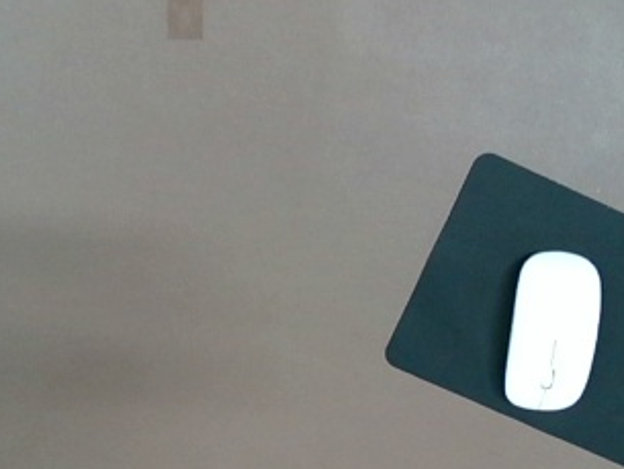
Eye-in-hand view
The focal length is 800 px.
1. Am I right that the mouse is wider than 8 cm? Return a boolean.
False
2. The mouse — depth? Answer in a sentence.
It's roughly 53.4 cm from the lens.
3. What is the true length of the mouse, not its size in pixels? Tell me briefly.
around 11.2 cm
